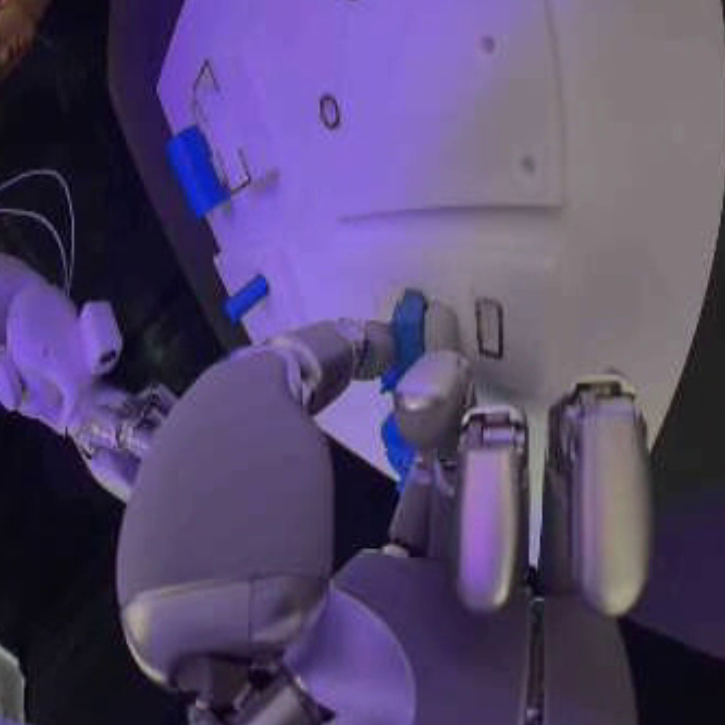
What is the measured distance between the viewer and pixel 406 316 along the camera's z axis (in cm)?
13.0

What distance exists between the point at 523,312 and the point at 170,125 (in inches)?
13.22

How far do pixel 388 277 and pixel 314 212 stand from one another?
54mm

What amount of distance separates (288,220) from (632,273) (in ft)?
0.596

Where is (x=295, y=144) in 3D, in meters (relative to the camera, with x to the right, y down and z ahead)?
(-0.037, -0.093, 0.141)

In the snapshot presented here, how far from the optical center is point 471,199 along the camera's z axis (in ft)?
0.312

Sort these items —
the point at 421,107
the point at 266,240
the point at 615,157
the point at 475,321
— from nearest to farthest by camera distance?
the point at 615,157 < the point at 421,107 < the point at 475,321 < the point at 266,240

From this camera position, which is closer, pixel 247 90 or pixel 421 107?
pixel 421 107

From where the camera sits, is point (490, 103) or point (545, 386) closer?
point (490, 103)

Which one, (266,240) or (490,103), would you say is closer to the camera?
(490,103)

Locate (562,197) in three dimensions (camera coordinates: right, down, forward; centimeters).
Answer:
(6.3, -4.3, 7.6)

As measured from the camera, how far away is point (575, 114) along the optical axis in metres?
0.062

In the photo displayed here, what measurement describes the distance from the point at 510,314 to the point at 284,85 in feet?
0.455

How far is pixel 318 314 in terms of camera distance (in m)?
0.209

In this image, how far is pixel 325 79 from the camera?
10.6 cm

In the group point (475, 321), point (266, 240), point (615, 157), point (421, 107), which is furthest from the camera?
point (266, 240)

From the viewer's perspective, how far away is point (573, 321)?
93 mm

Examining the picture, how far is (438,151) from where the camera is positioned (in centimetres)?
9.4

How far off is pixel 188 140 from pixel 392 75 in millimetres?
180

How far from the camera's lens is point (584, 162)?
0.219 feet

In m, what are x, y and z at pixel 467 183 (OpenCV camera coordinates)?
(0.036, -0.051, 0.093)

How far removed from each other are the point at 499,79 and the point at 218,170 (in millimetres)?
199

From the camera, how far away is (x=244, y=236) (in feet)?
0.767
